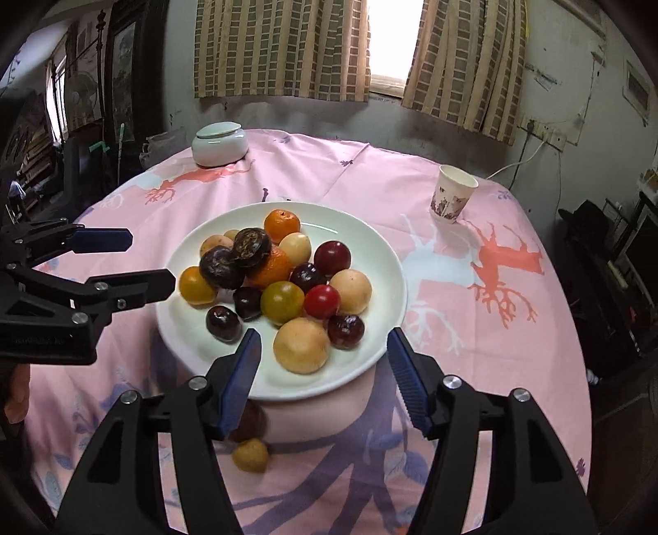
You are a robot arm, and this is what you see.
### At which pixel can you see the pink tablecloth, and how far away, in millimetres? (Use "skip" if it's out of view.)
(473, 329), 235 millimetres

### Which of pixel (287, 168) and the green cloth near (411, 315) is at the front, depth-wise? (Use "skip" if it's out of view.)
skip

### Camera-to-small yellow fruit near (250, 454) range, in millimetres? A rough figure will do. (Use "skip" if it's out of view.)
134

